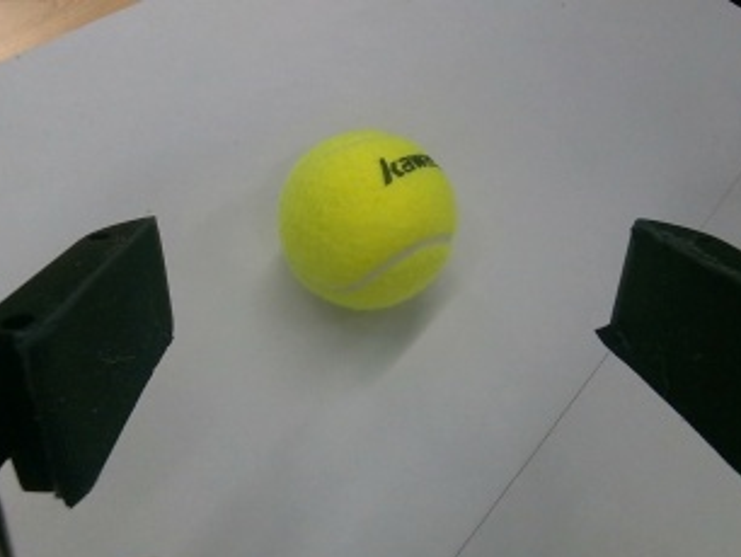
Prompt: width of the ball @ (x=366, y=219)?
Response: Roughly 6.2 cm.

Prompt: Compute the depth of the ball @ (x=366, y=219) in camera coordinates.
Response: Roughly 16.7 cm.

